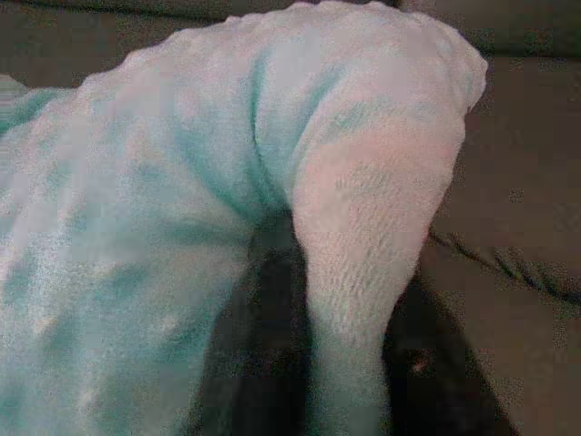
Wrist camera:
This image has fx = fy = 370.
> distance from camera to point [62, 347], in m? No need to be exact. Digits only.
0.08
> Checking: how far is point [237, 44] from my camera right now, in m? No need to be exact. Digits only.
0.11
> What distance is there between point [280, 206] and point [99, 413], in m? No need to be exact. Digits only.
0.06
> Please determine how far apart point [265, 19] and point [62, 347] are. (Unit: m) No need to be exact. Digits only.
0.11
